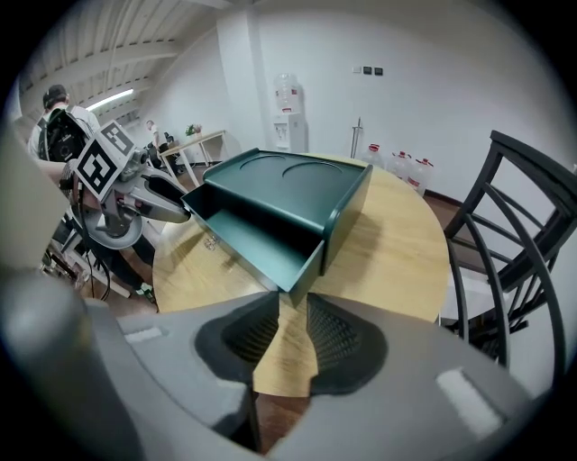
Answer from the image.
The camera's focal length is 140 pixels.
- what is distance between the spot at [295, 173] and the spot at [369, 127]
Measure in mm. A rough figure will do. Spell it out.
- one thousand seven hundred thirty-seven millimetres
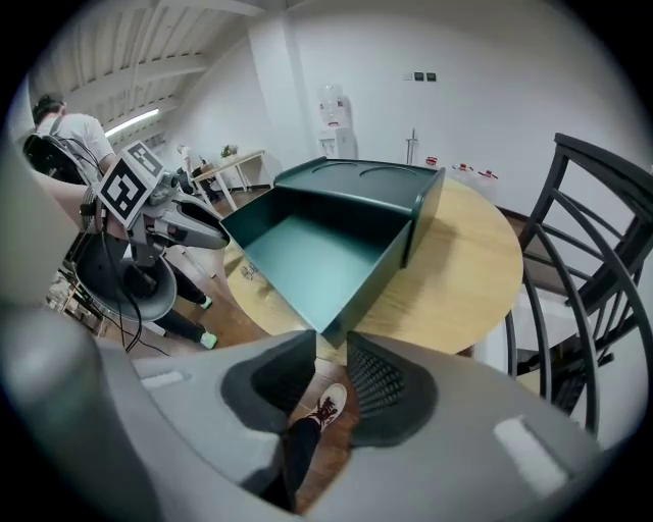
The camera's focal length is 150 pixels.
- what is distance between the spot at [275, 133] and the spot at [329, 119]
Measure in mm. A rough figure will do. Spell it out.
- seven hundred ninety-four millimetres
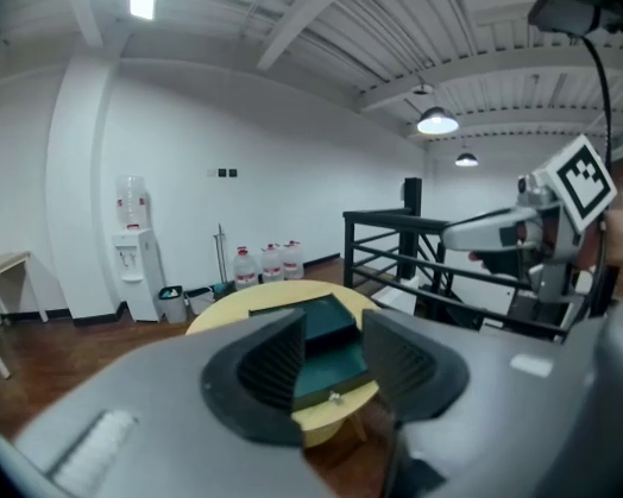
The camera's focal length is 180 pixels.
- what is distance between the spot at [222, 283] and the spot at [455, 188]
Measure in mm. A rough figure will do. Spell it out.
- six thousand three hundred fifty-one millimetres
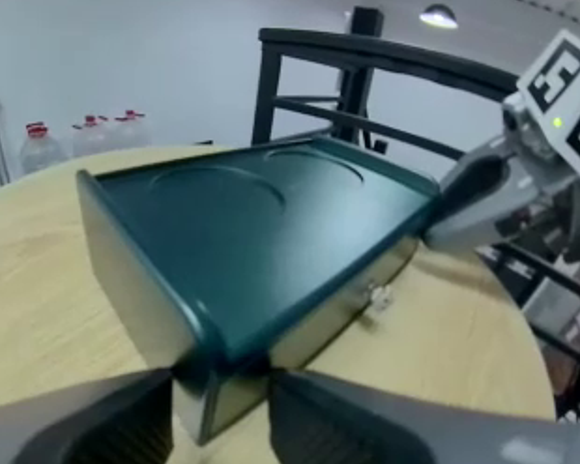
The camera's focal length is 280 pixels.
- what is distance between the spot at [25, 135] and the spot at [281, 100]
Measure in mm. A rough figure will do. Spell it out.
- one thousand four hundred twenty-eight millimetres
